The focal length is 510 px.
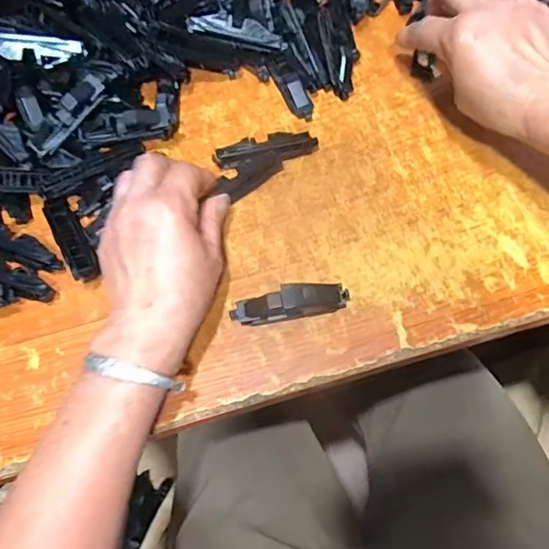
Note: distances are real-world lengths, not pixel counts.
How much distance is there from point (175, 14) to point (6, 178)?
188mm

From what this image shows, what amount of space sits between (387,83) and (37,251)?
31.3 cm

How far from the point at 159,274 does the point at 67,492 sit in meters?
0.128

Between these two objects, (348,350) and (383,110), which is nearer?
(348,350)

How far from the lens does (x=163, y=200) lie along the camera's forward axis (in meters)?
0.314

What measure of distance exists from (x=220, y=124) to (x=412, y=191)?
0.554 feet

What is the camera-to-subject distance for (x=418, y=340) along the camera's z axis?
0.352 metres

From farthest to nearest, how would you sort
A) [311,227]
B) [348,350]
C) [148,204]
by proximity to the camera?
[311,227] → [348,350] → [148,204]

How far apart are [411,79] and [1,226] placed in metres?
0.353

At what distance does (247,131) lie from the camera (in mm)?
429

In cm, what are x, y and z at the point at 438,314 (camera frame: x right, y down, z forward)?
(11.4, 2.8, 35.7)

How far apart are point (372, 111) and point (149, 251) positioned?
22.9 cm

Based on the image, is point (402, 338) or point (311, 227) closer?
point (402, 338)

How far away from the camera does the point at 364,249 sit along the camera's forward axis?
1.254 feet

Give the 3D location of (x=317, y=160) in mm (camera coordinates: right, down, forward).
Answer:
(35, -92, 413)

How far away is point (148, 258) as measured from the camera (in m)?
0.312

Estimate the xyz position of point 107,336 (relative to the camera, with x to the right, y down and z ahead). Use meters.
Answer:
(-0.102, 0.037, 0.312)

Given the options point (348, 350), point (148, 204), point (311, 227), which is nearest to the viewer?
point (148, 204)

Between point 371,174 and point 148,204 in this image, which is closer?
point 148,204

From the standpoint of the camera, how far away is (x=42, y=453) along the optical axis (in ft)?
0.942

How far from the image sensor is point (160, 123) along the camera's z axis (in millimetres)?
398

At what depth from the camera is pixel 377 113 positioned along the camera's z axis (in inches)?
16.73

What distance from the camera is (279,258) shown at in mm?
384
